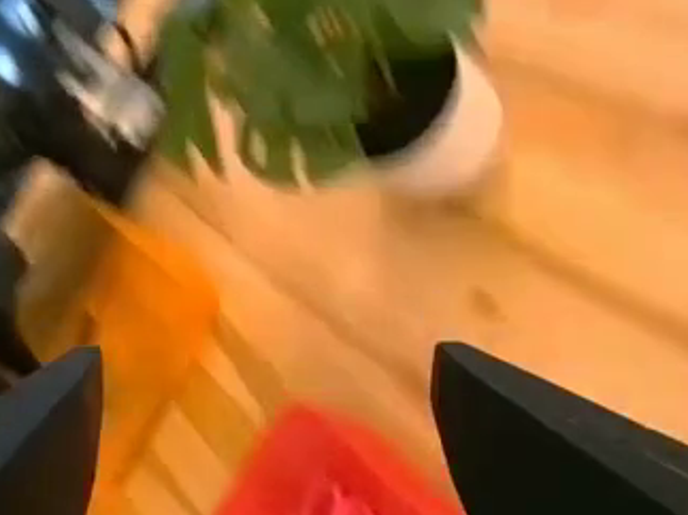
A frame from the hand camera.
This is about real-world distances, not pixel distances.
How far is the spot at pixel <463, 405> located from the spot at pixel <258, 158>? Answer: Around 27.7 centimeters
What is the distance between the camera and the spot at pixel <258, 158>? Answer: Around 36.3 centimeters
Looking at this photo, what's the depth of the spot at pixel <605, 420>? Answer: Around 8.6 centimeters
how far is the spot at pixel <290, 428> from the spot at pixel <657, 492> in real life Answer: Around 39.5 centimeters
